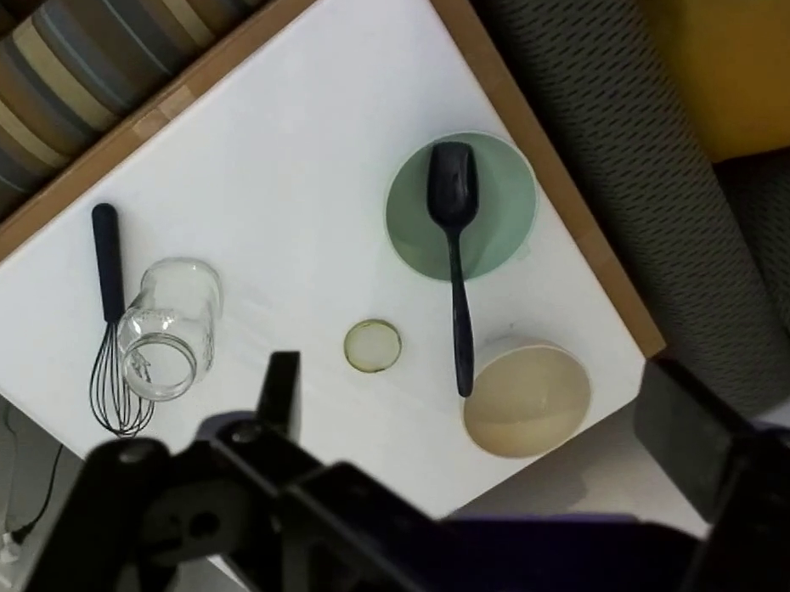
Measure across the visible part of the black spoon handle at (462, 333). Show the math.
Real size ≈ 15.6 cm
Opposite edges: (456, 236), (467, 396)
Size in pixels = sqrt((467 - 456)^2 + (396 - 236)^2) = 160 px
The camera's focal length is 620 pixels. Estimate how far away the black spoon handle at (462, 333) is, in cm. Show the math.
Depth = focal length * real size / size in pixels = 620 * 15.6 / 160 = 60.5 cm
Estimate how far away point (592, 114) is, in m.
0.696
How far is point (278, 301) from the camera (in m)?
0.689
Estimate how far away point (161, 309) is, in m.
0.543
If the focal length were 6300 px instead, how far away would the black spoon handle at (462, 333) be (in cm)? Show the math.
Depth = focal length * real size / size in pixels = 6300 * 15.6 / 160 = 614.2 cm
